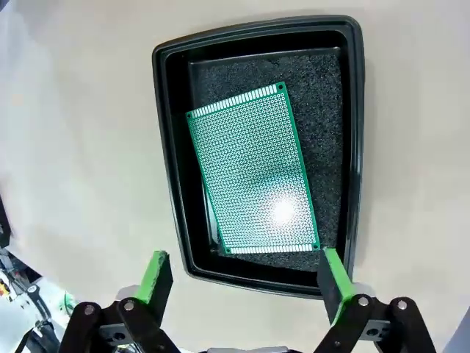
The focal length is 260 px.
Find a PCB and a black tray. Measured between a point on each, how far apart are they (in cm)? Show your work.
PCB: pixel (253, 171), depth ≈ 18.9 cm
Black tray: pixel (167, 147), depth ≈ 18.7 cm
Offset in the image plane ≈ 6.5 cm
Depth offset = 18.9 - 18.7 = 0.2 cm
Total distance = √(offset in the image plane² + depth offset²) = √(6.5² + 0.2²) = 6.5 cm
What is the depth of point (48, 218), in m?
0.360
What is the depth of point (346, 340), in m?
0.070
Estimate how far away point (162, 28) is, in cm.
18.7
